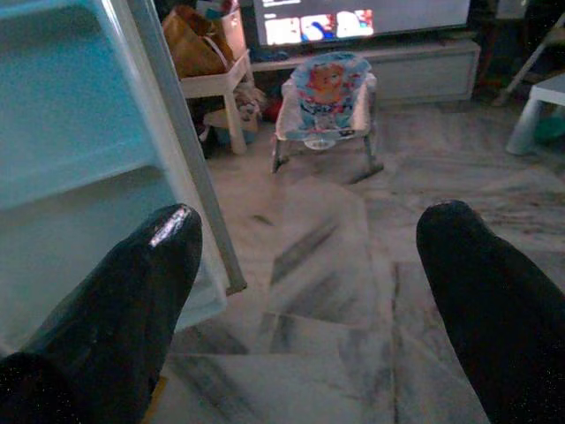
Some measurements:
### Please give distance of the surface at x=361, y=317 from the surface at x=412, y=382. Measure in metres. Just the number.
0.20

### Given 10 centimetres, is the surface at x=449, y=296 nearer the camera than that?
yes

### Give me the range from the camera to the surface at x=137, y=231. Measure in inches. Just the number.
3

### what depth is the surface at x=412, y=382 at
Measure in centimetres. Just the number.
81

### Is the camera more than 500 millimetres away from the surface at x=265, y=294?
yes

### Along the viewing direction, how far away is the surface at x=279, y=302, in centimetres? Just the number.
102

